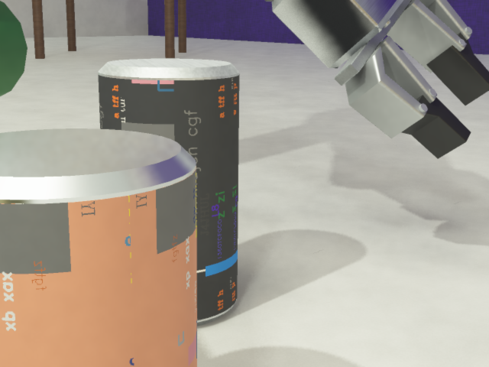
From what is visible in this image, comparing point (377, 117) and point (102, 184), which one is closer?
point (102, 184)

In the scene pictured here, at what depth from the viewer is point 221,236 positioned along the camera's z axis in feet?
1.081

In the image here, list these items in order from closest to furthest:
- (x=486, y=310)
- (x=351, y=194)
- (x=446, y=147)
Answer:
(x=486, y=310)
(x=446, y=147)
(x=351, y=194)

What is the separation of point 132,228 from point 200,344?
16.6 cm

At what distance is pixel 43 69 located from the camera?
1709 mm

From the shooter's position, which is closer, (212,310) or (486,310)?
(212,310)

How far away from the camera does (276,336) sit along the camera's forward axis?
0.326m

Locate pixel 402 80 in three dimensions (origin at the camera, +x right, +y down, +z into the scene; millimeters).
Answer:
(84, -55, 374)

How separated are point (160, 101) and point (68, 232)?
0.152m

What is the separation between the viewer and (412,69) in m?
0.371

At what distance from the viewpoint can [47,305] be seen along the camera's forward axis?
0.160 metres

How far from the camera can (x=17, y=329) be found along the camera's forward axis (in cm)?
16.1

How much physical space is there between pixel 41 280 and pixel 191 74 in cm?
16.2

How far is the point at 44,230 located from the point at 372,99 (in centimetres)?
24.2

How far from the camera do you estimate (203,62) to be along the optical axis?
1.105 feet

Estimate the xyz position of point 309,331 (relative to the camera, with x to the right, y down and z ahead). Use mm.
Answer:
(31, 70, 332)

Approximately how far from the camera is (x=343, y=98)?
3.990 ft

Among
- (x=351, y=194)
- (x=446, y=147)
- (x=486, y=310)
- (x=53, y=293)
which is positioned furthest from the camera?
(x=351, y=194)

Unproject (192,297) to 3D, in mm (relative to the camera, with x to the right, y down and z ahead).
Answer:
(-14, 31, 191)

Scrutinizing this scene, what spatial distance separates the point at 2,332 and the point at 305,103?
1004 millimetres

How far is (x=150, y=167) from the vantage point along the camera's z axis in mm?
170

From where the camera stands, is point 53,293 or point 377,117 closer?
point 53,293

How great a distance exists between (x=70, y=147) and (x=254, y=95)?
1.066 metres
